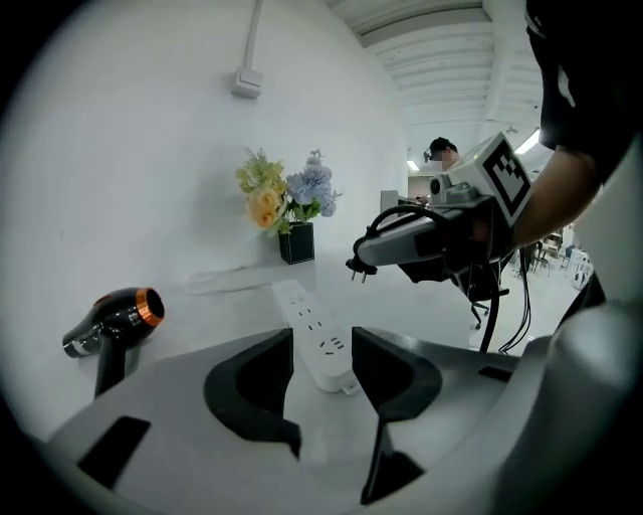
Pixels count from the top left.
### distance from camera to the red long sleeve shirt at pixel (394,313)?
Not in this picture.

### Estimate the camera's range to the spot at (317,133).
55.8 cm.

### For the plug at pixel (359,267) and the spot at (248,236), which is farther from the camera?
The spot at (248,236).

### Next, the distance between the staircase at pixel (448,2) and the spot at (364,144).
No staircase visible.

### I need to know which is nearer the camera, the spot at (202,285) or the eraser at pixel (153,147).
Can't see any eraser.

